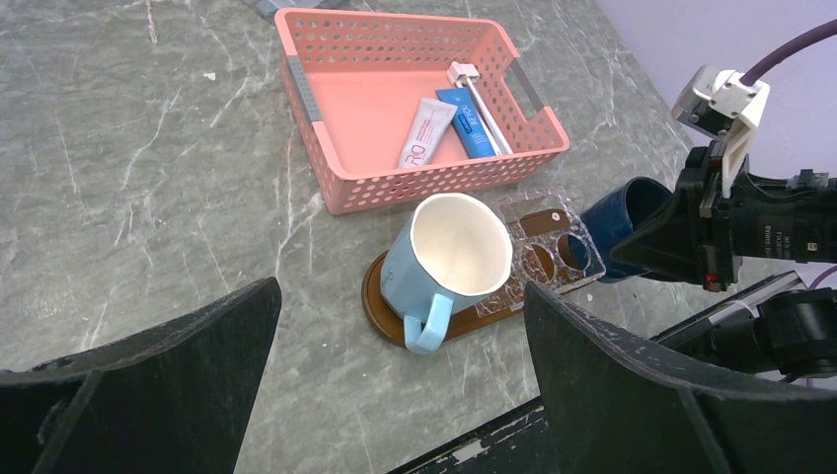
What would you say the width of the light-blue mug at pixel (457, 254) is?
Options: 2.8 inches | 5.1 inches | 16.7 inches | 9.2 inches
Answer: 2.8 inches
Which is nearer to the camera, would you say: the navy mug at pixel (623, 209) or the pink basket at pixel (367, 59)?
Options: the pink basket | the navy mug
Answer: the navy mug
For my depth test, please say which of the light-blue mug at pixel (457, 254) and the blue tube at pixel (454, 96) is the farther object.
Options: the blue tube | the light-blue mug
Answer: the blue tube
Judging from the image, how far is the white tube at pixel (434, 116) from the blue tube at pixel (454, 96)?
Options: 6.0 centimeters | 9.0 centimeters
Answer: 6.0 centimeters
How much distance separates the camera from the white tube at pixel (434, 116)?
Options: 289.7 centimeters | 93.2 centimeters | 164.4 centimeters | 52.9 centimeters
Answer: 52.9 centimeters
